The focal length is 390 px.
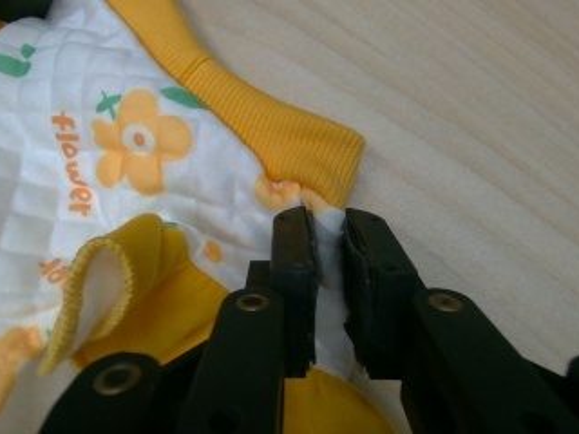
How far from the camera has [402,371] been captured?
0.071m

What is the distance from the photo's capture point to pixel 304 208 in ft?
0.289

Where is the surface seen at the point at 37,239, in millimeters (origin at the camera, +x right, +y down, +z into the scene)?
(-69, 6, 107)

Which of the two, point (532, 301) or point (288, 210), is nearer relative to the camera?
point (288, 210)

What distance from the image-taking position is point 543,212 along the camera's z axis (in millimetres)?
115

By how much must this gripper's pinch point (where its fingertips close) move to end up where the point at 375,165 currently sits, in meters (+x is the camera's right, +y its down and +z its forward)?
(0.017, -0.022, 0.009)

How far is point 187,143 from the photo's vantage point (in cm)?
9.4

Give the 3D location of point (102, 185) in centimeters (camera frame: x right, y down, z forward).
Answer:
(-5.2, -0.9, 11.0)

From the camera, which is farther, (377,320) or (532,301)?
(532,301)

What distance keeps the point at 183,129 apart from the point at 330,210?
0.044m

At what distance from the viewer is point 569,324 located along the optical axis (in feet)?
0.353

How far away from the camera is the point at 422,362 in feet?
0.205

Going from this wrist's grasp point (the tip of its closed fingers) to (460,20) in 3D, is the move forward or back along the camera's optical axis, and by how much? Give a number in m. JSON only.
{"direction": "forward", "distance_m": 0.020}

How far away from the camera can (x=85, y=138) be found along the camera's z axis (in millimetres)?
109

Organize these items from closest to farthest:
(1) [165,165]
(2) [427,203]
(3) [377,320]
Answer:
1. (3) [377,320]
2. (1) [165,165]
3. (2) [427,203]

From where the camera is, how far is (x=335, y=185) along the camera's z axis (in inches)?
3.54

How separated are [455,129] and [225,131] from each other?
7.5 cm

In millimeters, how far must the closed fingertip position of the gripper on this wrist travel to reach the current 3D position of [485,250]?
48

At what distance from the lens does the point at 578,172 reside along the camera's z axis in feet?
0.387

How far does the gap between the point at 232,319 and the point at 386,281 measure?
2.8 cm

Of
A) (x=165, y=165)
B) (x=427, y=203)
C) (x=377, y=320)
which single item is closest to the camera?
(x=377, y=320)

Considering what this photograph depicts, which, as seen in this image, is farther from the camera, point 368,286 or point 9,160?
point 9,160

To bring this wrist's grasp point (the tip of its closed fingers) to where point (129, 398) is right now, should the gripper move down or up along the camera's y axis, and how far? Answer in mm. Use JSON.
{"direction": "down", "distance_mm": 18}

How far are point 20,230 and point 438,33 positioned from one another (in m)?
0.142

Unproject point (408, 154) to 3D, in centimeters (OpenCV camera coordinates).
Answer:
(3.7, -1.9, 12.2)

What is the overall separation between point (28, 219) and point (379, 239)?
3.71 inches
